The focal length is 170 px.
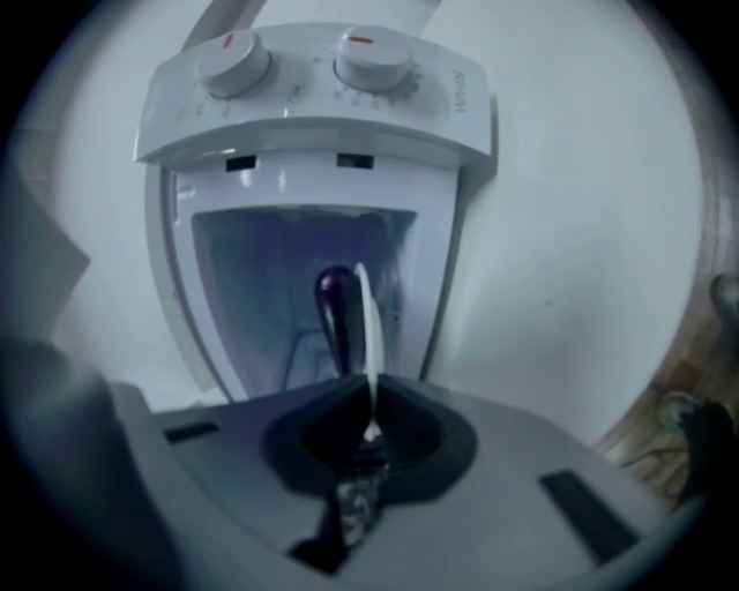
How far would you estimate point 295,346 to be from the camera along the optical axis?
0.375 metres

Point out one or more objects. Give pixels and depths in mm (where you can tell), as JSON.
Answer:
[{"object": "white plate", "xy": [367, 324]}, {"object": "eggplant", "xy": [336, 306], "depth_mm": 137}, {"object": "microwave", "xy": [313, 117]}]

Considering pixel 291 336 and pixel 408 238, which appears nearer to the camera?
pixel 408 238

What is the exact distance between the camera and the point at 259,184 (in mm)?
94

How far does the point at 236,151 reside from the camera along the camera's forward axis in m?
0.078

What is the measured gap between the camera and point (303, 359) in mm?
357

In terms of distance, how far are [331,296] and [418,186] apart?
0.108 metres

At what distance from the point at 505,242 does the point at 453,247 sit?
0.197 feet

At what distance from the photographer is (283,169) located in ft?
0.309

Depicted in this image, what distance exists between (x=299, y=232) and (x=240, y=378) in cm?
28.7

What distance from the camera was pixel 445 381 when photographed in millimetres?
173

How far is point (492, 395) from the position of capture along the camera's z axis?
10.9 centimetres

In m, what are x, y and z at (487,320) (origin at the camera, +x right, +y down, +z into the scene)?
(0.091, 0.022, 0.121)

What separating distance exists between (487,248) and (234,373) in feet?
0.875

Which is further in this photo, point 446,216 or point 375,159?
point 446,216

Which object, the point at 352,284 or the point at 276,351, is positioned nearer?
the point at 352,284

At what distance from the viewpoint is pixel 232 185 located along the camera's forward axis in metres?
0.090

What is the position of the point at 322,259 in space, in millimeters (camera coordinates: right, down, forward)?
(-109, -73, 374)
